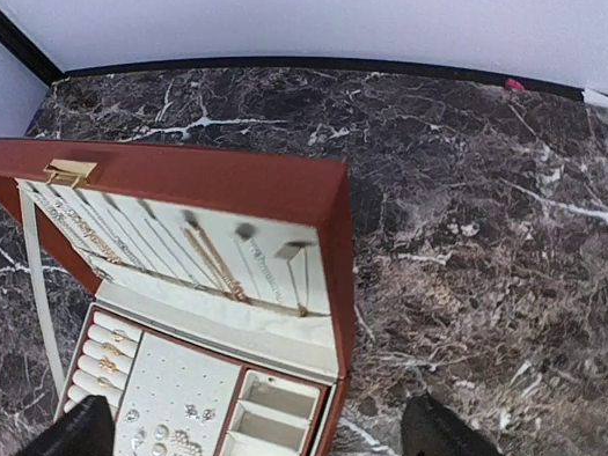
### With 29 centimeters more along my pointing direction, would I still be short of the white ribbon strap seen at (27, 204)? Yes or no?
No

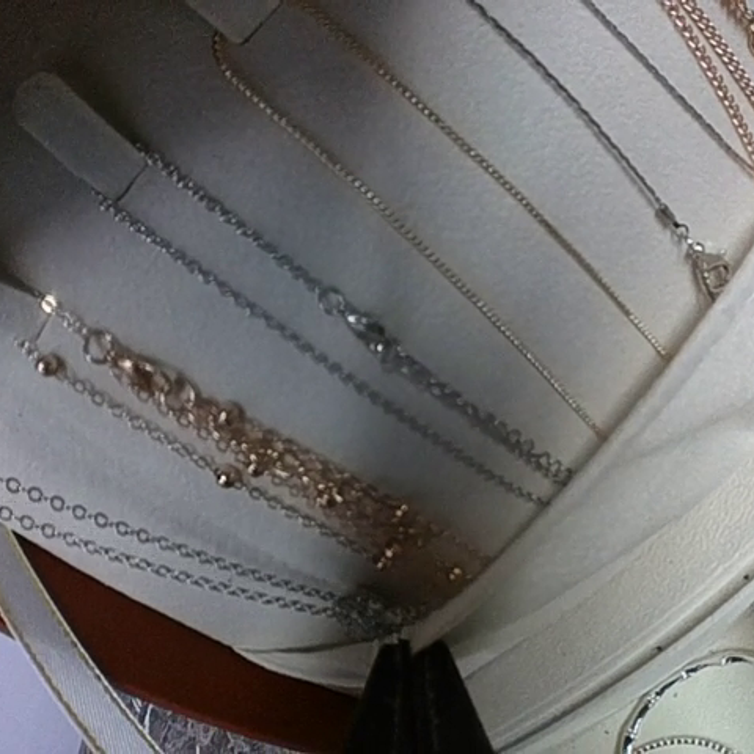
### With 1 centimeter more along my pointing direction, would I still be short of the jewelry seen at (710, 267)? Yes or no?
Yes

